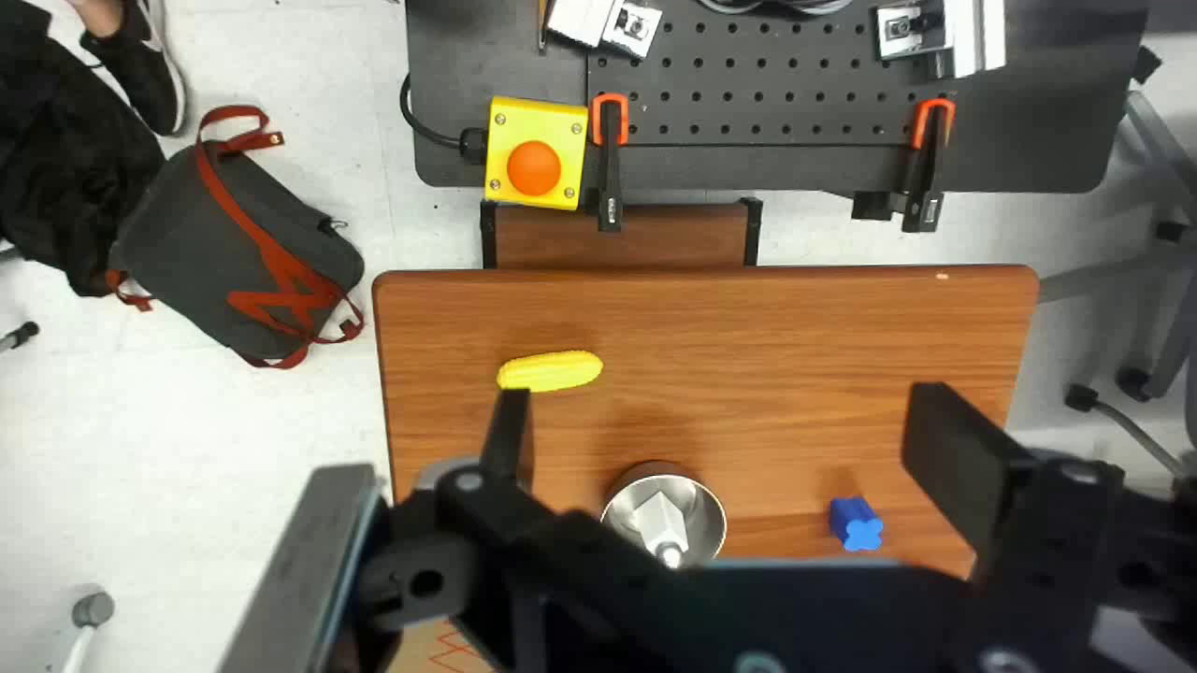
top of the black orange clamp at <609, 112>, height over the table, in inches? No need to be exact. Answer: It reaches 1 inch.
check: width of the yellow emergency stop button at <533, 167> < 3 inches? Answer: yes
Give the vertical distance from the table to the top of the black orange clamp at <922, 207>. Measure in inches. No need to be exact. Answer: Its top is 1 inch up.
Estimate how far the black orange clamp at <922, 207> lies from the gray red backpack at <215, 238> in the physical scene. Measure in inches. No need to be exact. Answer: About 44 inches.
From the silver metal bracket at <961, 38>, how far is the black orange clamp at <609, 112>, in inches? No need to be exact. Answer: Just about 11 inches.
